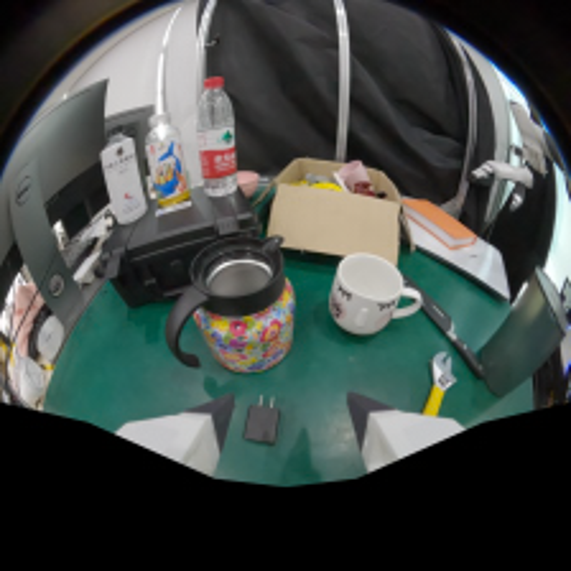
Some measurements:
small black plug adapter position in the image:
(261,419)
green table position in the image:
(319,383)
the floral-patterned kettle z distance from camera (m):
0.190
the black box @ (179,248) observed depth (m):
0.282
